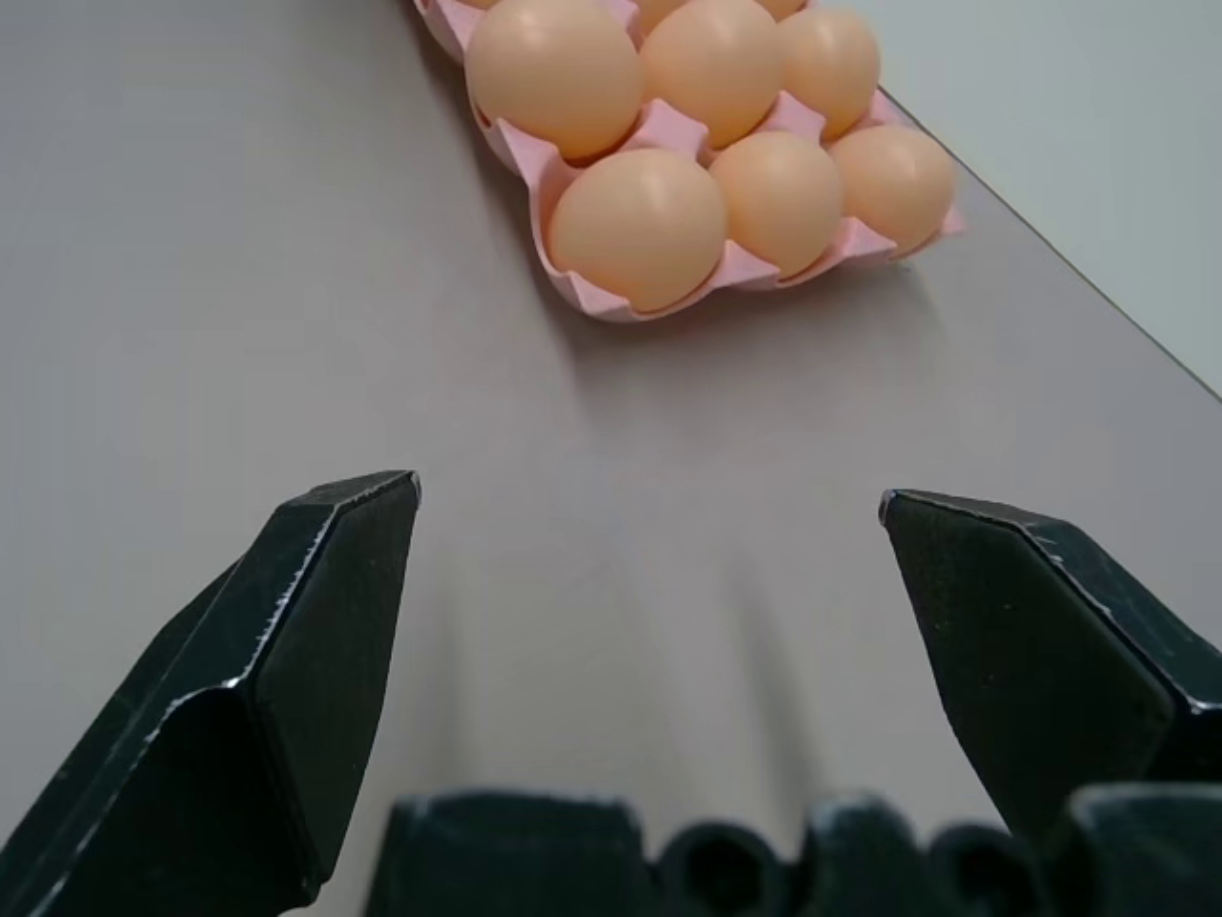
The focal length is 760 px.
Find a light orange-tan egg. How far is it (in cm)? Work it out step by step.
Position in the image: (898, 172)
Opposite edges: (844, 138), (942, 220)
Size in the image = sqrt((942 - 844)^2 + (220 - 138)^2) = 128 px
Real size: about 3.8 cm
Distance = focal length * real size / size in the image = 760 * 3.8 / 128 = 22.6 cm
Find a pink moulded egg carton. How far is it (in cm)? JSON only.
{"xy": [860, 239], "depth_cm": 21.1}
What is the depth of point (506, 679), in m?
0.16
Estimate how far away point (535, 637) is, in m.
0.16
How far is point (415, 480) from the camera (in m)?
0.11
